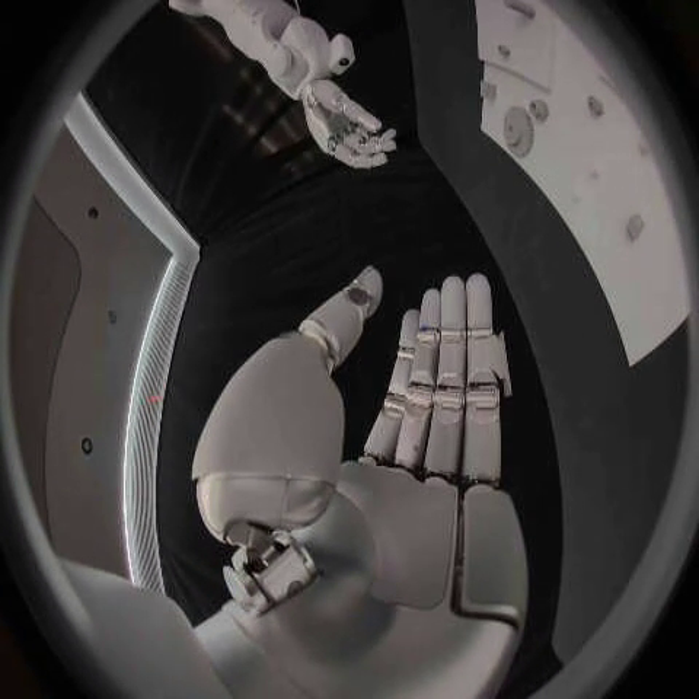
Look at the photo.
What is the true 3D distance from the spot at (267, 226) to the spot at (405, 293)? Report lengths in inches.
42.2

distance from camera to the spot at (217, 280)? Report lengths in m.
1.194

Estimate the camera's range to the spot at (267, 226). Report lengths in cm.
123.0

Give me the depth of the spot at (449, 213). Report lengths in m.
0.857

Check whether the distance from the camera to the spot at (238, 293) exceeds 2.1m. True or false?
False

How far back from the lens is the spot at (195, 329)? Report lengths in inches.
42.7

